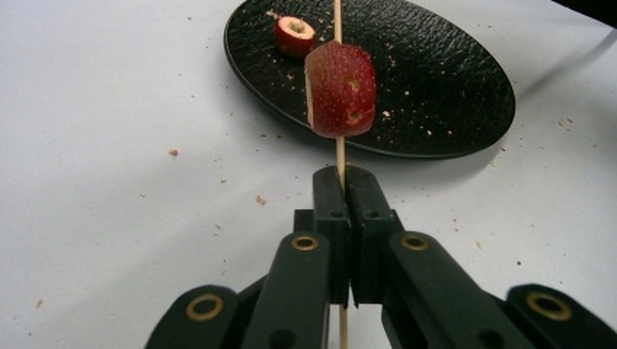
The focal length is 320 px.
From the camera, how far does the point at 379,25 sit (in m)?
0.28

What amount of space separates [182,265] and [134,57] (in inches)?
6.12

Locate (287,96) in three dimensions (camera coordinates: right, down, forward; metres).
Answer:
(-0.013, -0.046, 0.185)

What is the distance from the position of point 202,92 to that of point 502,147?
0.21 m

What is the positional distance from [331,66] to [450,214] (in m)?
0.13

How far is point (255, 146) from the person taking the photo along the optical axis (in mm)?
181

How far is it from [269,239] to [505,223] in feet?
0.44

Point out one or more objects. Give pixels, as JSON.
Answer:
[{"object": "thin wooden skewer", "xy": [338, 15]}]

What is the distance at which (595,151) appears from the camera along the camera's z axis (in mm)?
235

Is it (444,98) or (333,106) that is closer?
(333,106)

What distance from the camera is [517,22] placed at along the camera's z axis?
37.2 cm

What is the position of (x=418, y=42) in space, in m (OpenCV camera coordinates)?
(0.094, -0.113, 0.269)

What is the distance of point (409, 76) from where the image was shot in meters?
0.24

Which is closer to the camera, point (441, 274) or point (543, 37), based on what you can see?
point (441, 274)

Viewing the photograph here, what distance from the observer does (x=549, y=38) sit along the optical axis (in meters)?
0.36

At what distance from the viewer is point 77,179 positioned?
149 millimetres

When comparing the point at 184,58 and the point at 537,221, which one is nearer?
the point at 537,221

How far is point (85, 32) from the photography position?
8.62 inches
